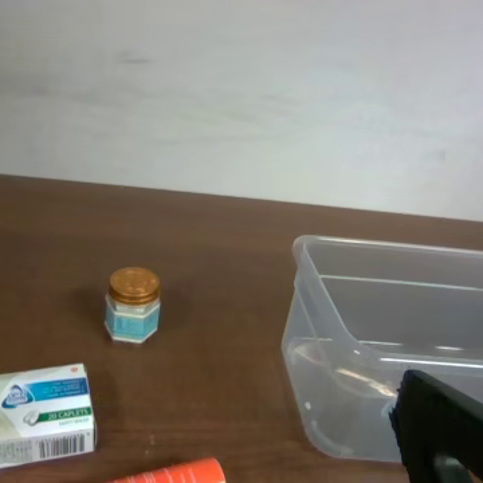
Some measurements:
Give the sideways direction in the photo in which the jar must be moved to align with the gripper.
Answer: right
Which direction in the image, down or up, should the box located at (34, 403) be moved toward the jar?
Answer: up
Hey, are your fingertips off to the right of the box located at (34, 403)?
Answer: yes
